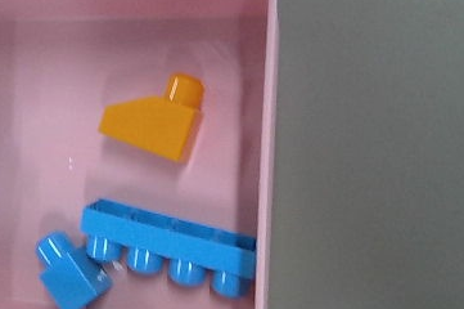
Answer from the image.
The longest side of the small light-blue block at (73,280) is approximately 0.057 m.
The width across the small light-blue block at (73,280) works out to 0.037 m.
